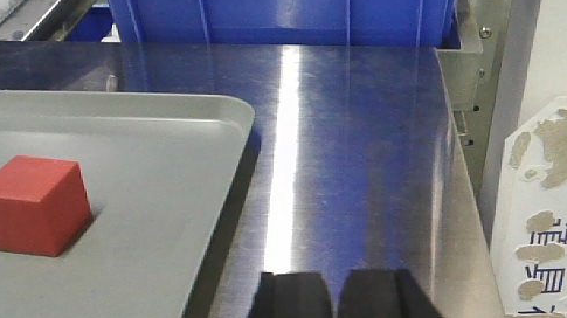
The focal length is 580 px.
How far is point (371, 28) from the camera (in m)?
0.535
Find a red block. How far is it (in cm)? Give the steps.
Position in the image: (34, 207)
Opposite edges: (26, 253), (37, 157)
Apparent size = √((37 − 26)² + (253 − 157)²) = 97 px
Actual size ≈ 4.8 cm
Distance = focal length × actual size / apparent size = 580 × 4.8 / 97 = 28.7 cm
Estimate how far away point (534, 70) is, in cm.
74.9
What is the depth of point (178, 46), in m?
0.527
